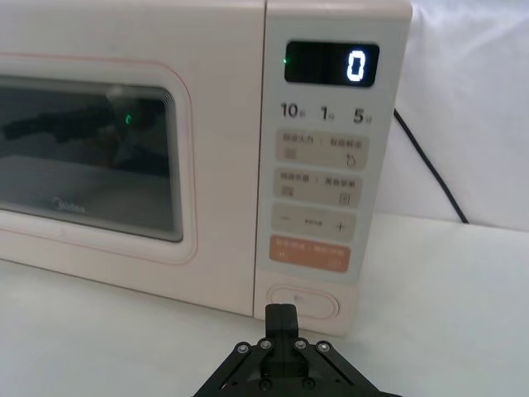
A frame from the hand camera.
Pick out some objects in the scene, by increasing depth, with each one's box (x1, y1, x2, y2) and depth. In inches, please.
- white microwave oven: [0, 0, 411, 334], 8.9 in
- black power cord: [393, 109, 469, 224], 17.9 in

